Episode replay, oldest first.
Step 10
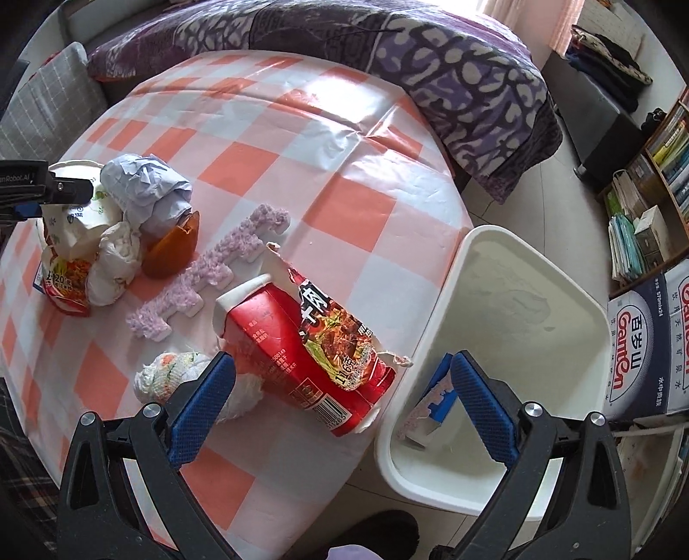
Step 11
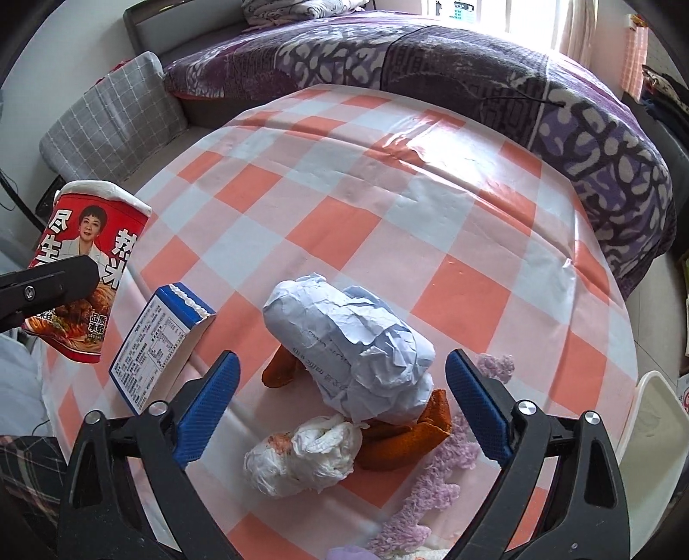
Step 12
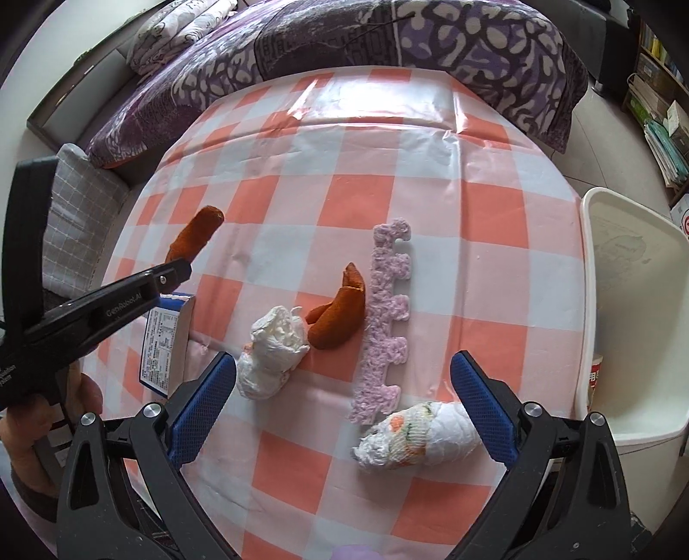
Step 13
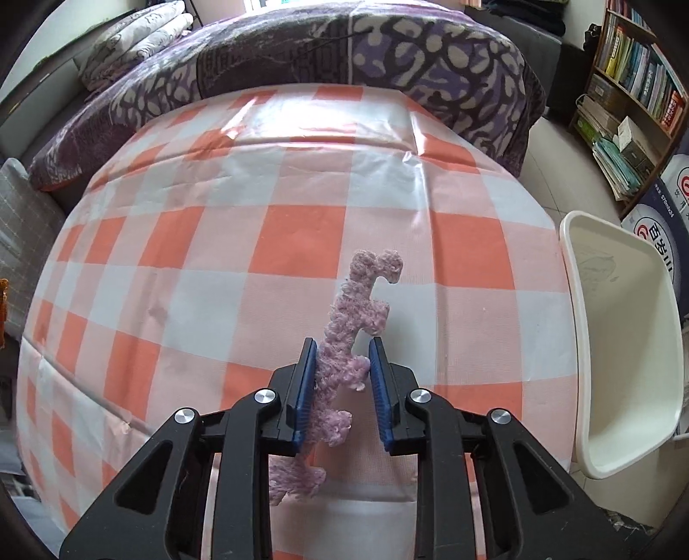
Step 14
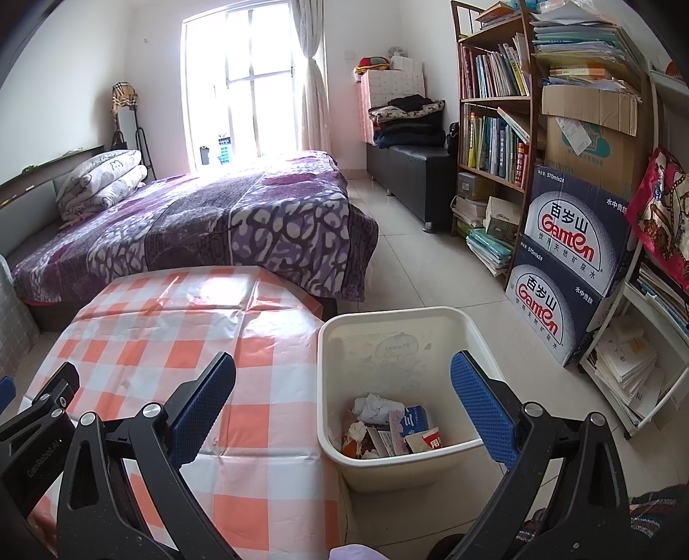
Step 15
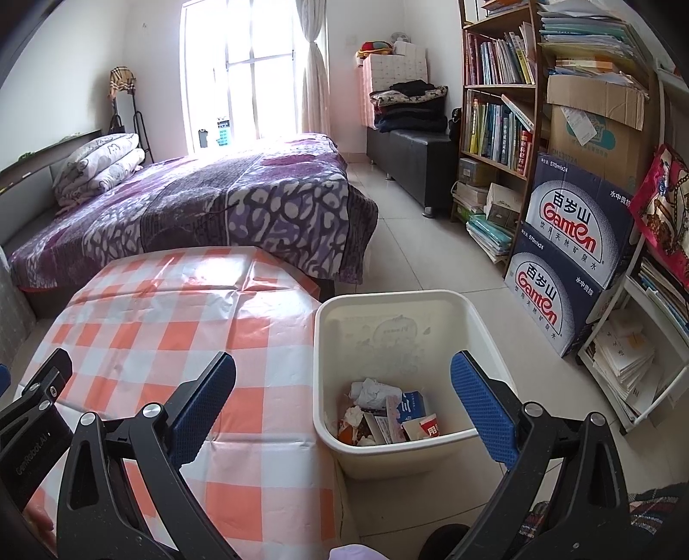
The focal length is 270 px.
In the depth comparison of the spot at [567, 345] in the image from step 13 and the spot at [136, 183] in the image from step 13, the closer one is the spot at [567, 345] in the image from step 13.
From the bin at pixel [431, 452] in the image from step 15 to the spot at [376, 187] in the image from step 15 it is 1634 mm.
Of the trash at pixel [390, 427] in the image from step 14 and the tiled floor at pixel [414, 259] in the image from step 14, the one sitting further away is the tiled floor.
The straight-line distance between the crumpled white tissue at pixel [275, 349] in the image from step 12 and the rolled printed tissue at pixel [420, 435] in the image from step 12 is 94 mm.
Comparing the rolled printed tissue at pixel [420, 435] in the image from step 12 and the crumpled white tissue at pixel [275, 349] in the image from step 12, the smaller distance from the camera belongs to the rolled printed tissue.
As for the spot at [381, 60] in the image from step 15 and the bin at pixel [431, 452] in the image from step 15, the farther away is the spot at [381, 60] in the image from step 15.
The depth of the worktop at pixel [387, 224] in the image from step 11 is 198 mm.
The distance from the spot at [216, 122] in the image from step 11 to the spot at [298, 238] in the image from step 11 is 974 mm.
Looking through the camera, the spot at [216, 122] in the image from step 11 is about 818 mm away.
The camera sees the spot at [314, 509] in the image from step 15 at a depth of 161 mm.
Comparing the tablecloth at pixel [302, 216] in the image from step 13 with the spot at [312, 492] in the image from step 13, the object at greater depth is the tablecloth at pixel [302, 216] in the image from step 13.
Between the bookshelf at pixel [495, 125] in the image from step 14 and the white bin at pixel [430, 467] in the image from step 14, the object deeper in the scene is the bookshelf.
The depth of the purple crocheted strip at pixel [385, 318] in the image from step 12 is 164 mm.
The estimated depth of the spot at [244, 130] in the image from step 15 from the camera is 2158 mm.
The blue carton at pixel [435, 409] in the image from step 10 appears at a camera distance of 342 mm.
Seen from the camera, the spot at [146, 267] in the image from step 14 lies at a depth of 554 mm.
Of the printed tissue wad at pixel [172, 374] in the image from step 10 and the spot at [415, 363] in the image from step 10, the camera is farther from the spot at [415, 363] in the image from step 10.
